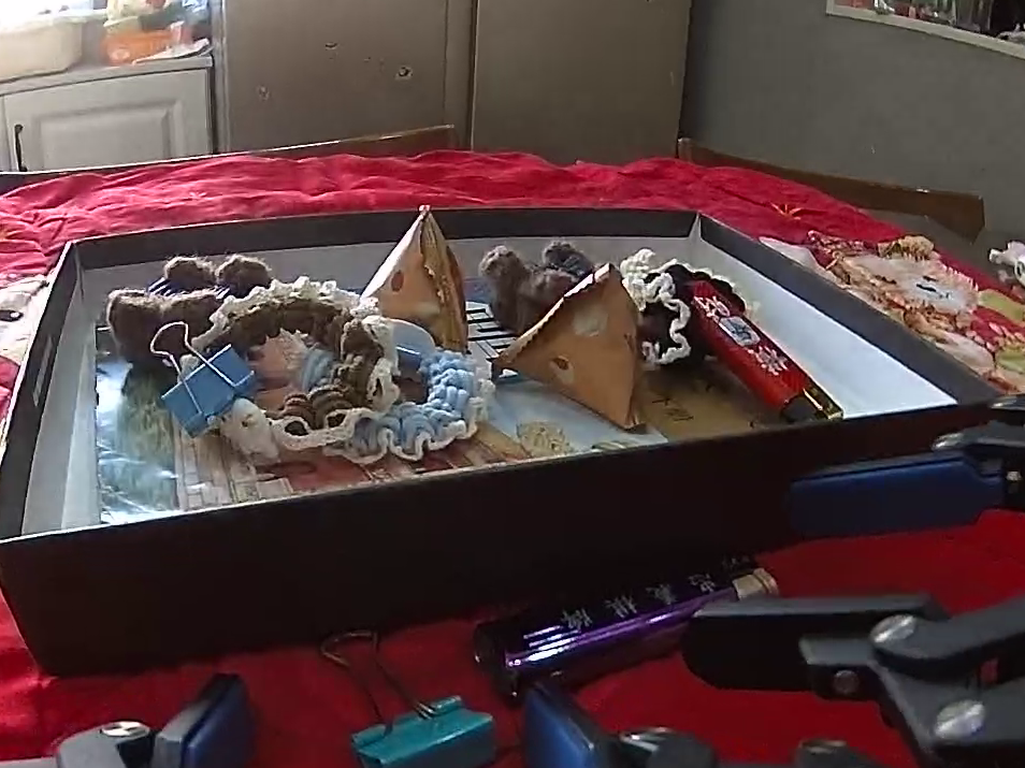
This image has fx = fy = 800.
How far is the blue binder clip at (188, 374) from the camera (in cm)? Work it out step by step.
Actual size ≈ 2.4 cm
Opposite edges: (162, 395), (228, 345)
Apparent size = sqrt((228 - 162)^2 + (395 - 345)^2) = 83 px
Distance = focal length * actual size / apparent size = 800 * 2.4 / 83 = 23.1 cm
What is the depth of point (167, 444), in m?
0.24
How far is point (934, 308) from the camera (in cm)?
40.7
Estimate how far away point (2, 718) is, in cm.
16.1
